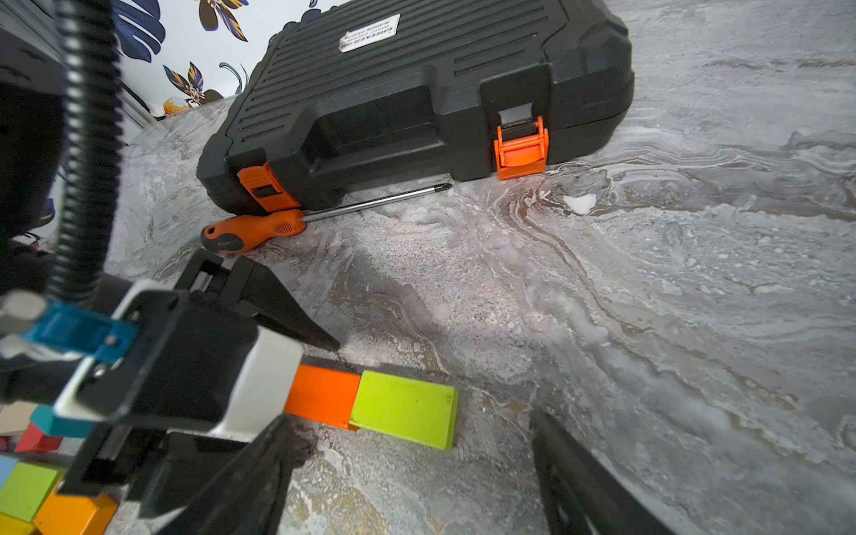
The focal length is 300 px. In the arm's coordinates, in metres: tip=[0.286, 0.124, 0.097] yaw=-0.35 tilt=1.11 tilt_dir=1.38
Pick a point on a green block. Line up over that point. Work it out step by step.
Green block: at (408, 409)
Going straight down, the gripper lands at: (464, 457)
Offset right in the image ≈ -0.028 m
Offset up in the image ≈ 0.022 m
Image right, in the arm's axes = (cos(yaw), sin(yaw)) = (cos(-0.35), sin(-0.35)) = (0.939, -0.343)
Image up, in the arm's axes = (-sin(yaw), cos(yaw)) = (0.343, 0.939)
Move = offset right * image right + offset up * image up = -0.028 * (0.939, -0.343) + 0.022 * (0.343, 0.939) = (-0.019, 0.030) m
Target = tip + move = (0.286, 0.124) + (-0.019, 0.030) = (0.267, 0.154) m
Length of the move = sqrt((-0.019)^2 + 0.030^2) = 0.036 m
Lined up before the move (within 0.02 m)? 0.036 >= 0.02, so no
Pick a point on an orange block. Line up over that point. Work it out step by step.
Orange block: at (322, 394)
Going straight down, the gripper lands at: (464, 457)
Offset right in the image ≈ -0.086 m
Offset up in the image ≈ 0.032 m
Image right, in the arm's axes = (cos(yaw), sin(yaw)) = (cos(-0.35), sin(-0.35)) = (0.939, -0.343)
Image up, in the arm's axes = (-sin(yaw), cos(yaw)) = (0.343, 0.939)
Move = offset right * image right + offset up * image up = -0.086 * (0.939, -0.343) + 0.032 * (0.343, 0.939) = (-0.070, 0.060) m
Target = tip + move = (0.286, 0.124) + (-0.070, 0.060) = (0.216, 0.184) m
Length of the move = sqrt((-0.070)^2 + 0.060^2) = 0.092 m
Lined up before the move (within 0.02 m)? 0.092 >= 0.02, so no
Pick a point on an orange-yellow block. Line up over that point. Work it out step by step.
Orange-yellow block: at (69, 515)
Going straight down, the gripper lands at: (464, 457)
Offset right in the image ≈ -0.280 m
Offset up in the image ≈ -0.030 m
Image right, in the arm's axes = (cos(yaw), sin(yaw)) = (cos(-0.35), sin(-0.35)) = (0.939, -0.343)
Image up, in the arm's axes = (-sin(yaw), cos(yaw)) = (0.343, 0.939)
Move = offset right * image right + offset up * image up = -0.280 * (0.939, -0.343) + (-0.030) * (0.343, 0.939) = (-0.273, 0.068) m
Target = tip + move = (0.286, 0.124) + (-0.273, 0.068) = (0.013, 0.192) m
Length of the move = sqrt((-0.273)^2 + 0.068^2) = 0.281 m
Lined up before the move (within 0.02 m)? 0.281 >= 0.02, so no
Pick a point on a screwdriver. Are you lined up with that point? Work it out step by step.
Screwdriver: at (236, 235)
Going straight down, the gripper lands at: (464, 457)
Offset right in the image ≈ -0.203 m
Offset up in the image ≈ 0.175 m
Image right, in the arm's axes = (cos(yaw), sin(yaw)) = (cos(-0.35), sin(-0.35)) = (0.939, -0.343)
Image up, in the arm's axes = (-sin(yaw), cos(yaw)) = (0.343, 0.939)
Move = offset right * image right + offset up * image up = -0.203 * (0.939, -0.343) + 0.175 * (0.343, 0.939) = (-0.131, 0.234) m
Target = tip + move = (0.286, 0.124) + (-0.131, 0.234) = (0.155, 0.358) m
Length of the move = sqrt((-0.131)^2 + 0.234^2) = 0.268 m
Lined up (within 0.02 m)? 0.268 >= 0.02, so no
